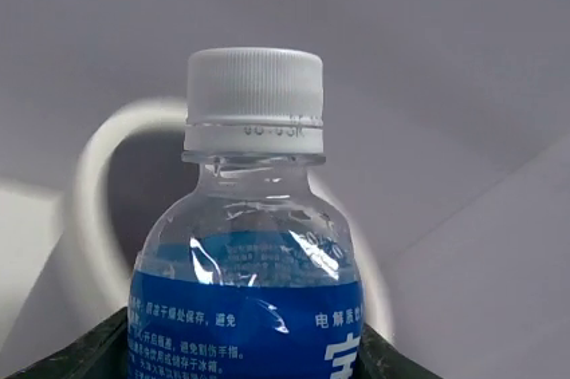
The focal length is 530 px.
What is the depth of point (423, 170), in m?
0.791
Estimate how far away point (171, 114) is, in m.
0.403
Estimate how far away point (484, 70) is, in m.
0.649
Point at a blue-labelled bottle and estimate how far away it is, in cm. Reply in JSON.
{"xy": [247, 312], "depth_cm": 9.5}
